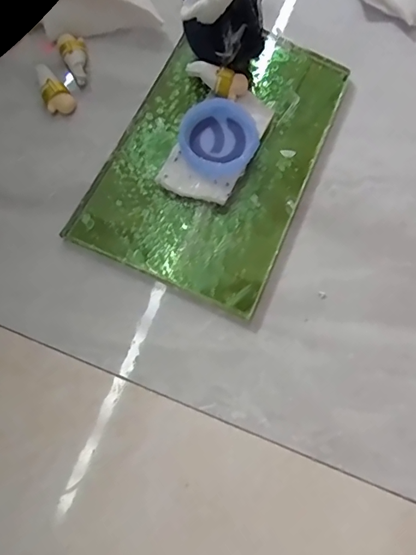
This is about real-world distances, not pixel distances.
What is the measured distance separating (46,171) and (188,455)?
108mm

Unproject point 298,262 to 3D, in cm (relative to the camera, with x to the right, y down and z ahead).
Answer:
(3.1, -0.5, 14.4)

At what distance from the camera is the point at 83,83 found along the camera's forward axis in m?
0.157

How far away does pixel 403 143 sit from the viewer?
157mm

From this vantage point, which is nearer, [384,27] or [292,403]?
[292,403]

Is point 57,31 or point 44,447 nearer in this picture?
point 44,447

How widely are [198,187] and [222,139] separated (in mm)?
20

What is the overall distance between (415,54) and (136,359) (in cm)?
15.7

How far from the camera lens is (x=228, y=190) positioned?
143 mm

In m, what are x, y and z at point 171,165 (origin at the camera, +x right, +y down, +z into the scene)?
(-0.012, -0.038, 0.144)

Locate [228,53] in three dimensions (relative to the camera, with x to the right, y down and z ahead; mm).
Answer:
(7, -77, 144)

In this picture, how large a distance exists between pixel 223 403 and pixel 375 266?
0.070m

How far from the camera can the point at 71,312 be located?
140 mm

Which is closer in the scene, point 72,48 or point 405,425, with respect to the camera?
point 405,425

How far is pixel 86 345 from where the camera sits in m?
0.138

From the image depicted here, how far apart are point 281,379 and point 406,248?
0.208ft

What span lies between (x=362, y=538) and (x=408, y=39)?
7.06 inches

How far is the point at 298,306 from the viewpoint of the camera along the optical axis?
14.1 centimetres

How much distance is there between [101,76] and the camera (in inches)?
6.29

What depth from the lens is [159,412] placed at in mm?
133

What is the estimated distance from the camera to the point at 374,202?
5.91 inches
